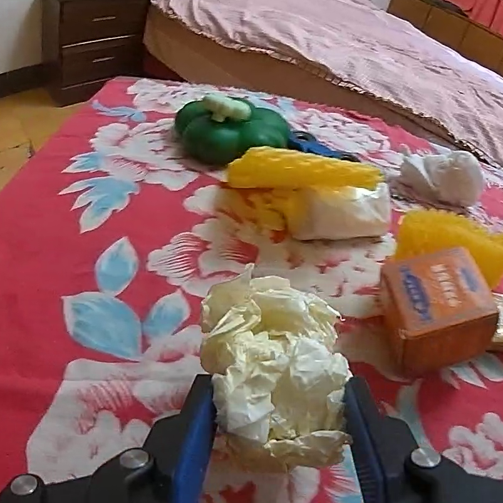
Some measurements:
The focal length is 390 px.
[request] If a robot asked for the item further left, in the camera's view, chose wrongly, which did it take, the green pumpkin-shaped toy at (222, 127) or the white wrapped pack at (341, 208)?
[reply] the white wrapped pack
[request] If a portrait-mode effect kept the foreground crisp and blurred the background, which of the white wrapped pack at (341, 208) or the crumpled cream paper ball at (275, 368) would end up blurrier?
[reply] the white wrapped pack
[request] Suppose the white wrapped pack at (341, 208) and the green pumpkin-shaped toy at (222, 127) swapped positions. From the camera's view, which side of the white wrapped pack at (341, 208) would the green pumpkin-shaped toy at (222, 127) sit on, left or right?
[reply] right
[request] If the camera were focused on the crumpled cream paper ball at (275, 368), would switching to the white wrapped pack at (341, 208) mean focusing nearer?
[reply] no
